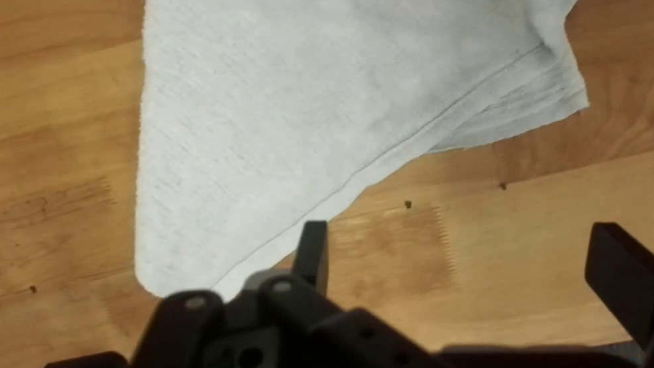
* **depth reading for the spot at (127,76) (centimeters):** 32.6
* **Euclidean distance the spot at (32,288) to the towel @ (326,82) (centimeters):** 28.5
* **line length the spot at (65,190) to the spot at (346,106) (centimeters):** 21.2
